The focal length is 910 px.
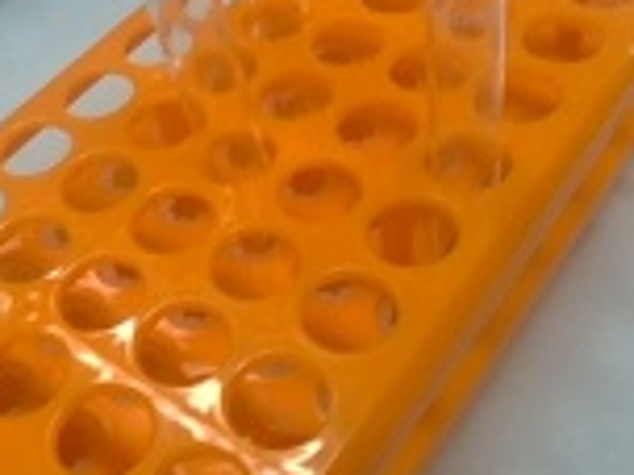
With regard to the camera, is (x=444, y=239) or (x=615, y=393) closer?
(x=444, y=239)

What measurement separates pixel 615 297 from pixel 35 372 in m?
0.137

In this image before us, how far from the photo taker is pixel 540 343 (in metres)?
0.222

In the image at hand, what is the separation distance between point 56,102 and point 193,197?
0.052 metres

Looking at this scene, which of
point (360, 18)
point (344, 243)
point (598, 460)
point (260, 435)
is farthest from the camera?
point (360, 18)

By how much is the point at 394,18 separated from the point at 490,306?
0.083 meters

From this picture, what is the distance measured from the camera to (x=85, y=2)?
334mm

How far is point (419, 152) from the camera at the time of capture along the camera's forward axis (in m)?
0.198

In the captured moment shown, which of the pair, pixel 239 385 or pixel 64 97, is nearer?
pixel 239 385

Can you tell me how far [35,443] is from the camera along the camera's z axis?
0.161 meters

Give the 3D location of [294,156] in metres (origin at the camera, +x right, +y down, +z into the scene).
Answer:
(-0.006, -0.018, 0.201)

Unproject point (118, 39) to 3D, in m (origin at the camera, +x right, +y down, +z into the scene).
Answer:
(-0.053, -0.053, 0.235)

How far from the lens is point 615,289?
230mm

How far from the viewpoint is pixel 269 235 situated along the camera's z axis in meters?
0.188

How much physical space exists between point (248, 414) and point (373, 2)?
12.4cm

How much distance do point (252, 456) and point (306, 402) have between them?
0.048ft

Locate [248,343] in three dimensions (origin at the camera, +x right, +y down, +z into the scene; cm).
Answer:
(-1.3, 2.0, 17.1)

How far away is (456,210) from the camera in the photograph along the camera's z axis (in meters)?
0.186

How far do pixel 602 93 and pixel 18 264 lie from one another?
13.2 centimetres

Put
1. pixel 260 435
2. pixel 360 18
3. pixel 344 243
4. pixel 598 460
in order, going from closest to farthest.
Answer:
1. pixel 260 435
2. pixel 344 243
3. pixel 598 460
4. pixel 360 18

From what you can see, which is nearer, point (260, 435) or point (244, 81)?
point (260, 435)

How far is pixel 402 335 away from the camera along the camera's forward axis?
0.169 m

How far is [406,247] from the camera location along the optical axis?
7.50 inches
